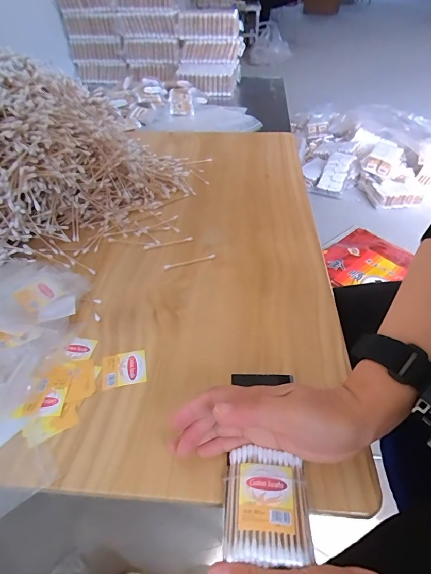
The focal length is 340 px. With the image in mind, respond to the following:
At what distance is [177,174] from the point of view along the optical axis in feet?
2.114

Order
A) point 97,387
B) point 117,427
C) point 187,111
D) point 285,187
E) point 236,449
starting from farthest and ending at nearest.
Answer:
point 187,111 > point 285,187 > point 97,387 > point 117,427 > point 236,449

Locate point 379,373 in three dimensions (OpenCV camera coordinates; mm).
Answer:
(115, 61, 242)

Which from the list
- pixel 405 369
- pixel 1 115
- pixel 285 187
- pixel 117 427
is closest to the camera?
pixel 405 369

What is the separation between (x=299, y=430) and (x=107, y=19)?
162.6 cm

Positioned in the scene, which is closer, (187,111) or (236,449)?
(236,449)

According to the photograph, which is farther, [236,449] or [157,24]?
[157,24]

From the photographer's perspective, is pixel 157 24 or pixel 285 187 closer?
pixel 285 187

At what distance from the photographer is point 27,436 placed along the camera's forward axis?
301 millimetres

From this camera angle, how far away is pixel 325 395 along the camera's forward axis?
235 millimetres

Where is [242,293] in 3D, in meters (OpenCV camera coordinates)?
(0.033, 0.008, 0.424)

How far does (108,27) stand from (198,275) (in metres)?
1.375

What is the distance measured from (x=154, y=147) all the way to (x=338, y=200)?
40.91 inches

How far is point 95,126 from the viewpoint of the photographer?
525mm

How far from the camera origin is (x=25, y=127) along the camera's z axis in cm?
43.4

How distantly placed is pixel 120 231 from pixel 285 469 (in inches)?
15.80

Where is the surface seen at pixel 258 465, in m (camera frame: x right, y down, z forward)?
(0.032, 0.136, 0.261)

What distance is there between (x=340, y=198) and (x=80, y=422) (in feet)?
5.057

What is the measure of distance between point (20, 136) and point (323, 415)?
18.38 inches

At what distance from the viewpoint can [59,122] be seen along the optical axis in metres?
0.486

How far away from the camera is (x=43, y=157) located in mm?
458

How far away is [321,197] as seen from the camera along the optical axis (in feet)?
5.128

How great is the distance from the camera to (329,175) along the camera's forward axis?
1584mm
